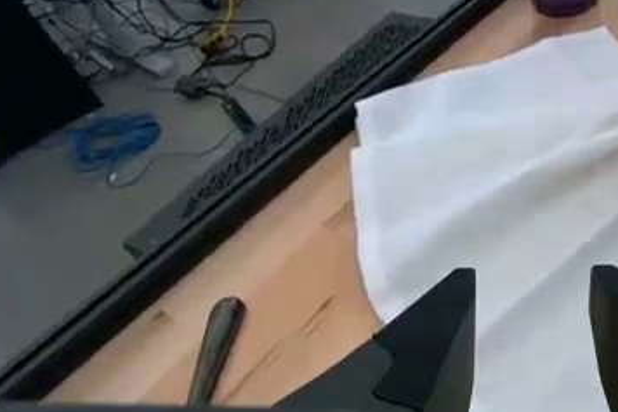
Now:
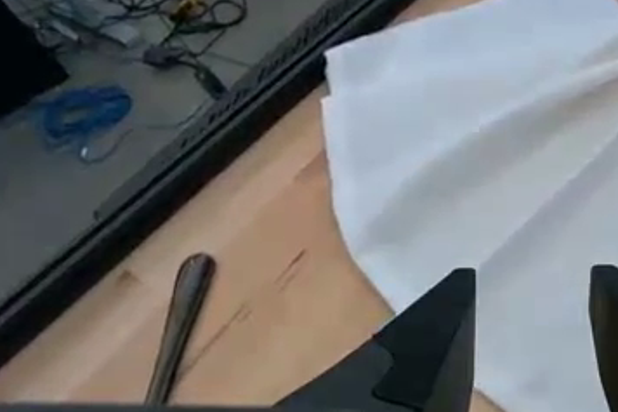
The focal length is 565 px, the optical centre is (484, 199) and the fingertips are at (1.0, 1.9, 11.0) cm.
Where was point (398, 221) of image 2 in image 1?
[419, 274]
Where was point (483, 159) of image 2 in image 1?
[504, 215]
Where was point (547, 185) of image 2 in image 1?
[565, 244]
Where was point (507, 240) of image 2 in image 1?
[523, 297]
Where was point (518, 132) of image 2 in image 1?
[538, 191]
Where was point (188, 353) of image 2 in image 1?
[217, 394]
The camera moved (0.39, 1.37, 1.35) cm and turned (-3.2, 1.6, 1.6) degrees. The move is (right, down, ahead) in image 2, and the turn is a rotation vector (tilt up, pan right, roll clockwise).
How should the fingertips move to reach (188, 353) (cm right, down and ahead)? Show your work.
In image 1: (217, 394)
Lens distortion: small
Corrected for the turn = (217, 394) rotated by (3.2, -1.6, -1.6) degrees = (208, 369)
Shift in x = 208 − 188 = 20 px
Pixels from centre = 208 − 484 = -276 px
Depth = (focal length × move right − pixels from centre × move ahead) / shift = (565 × 0.39 − (-276) × 1.35) / 20 = (220.35 − (-372.6)) / 20 = 592.95 / 20 = 29.6 cm
Right of the camera ≈ -15.7 cm
Down from the camera ≈ 8.2 cm
From the fingertips = (right, down, depth) − fingertips = (-15.7, 8.2, 29.6) − (1.0, 1.9, 11.0) = (-16.7, 6.3, 18.6) cm
If I closed now, would that point be between the fingertips? no
